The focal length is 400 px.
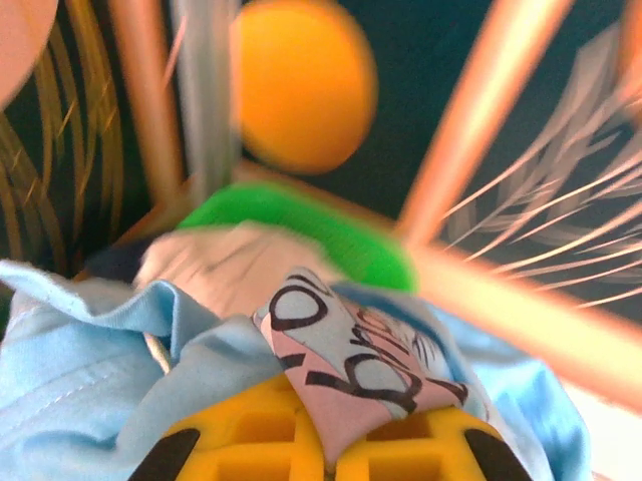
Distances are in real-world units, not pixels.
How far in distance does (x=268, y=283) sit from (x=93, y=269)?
6.54 inches

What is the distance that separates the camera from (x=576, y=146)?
1.071ft

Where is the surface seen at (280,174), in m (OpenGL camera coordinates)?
(-0.047, 0.082, -0.480)

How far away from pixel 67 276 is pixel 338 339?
0.373 meters

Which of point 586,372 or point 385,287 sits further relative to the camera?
point 586,372

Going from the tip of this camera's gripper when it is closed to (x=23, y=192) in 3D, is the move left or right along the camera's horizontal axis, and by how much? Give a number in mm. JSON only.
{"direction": "left", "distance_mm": 220}

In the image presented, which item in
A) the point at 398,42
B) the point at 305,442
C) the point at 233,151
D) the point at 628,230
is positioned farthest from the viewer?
the point at 233,151

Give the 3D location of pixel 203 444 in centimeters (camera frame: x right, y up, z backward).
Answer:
(-1.8, -3.1, -6.0)

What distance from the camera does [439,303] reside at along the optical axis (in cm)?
51.4

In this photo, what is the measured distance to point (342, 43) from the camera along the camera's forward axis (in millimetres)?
344

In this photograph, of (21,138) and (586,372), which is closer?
(21,138)

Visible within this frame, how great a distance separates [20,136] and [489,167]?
1.239ft

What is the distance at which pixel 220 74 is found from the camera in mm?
398

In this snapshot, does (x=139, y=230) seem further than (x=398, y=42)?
Yes

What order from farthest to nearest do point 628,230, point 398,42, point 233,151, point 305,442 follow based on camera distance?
point 233,151, point 628,230, point 398,42, point 305,442

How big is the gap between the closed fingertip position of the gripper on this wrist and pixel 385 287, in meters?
0.364

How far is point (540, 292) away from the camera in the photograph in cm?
43.9

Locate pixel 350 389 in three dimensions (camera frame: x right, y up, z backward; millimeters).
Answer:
(5, -24, -66)

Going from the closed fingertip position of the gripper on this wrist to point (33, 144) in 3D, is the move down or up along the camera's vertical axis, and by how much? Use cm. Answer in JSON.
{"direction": "up", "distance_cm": 10.5}

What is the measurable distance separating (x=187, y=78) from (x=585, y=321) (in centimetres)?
49.6

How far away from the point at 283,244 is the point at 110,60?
0.255 meters

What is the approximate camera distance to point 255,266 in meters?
0.444

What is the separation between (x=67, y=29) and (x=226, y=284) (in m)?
0.249

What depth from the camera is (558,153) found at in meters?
0.336

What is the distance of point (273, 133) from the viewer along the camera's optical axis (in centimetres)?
44.2

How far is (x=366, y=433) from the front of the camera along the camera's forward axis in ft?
0.204

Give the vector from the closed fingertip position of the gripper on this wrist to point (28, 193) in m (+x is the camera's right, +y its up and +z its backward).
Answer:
(-0.219, 0.071, -0.200)
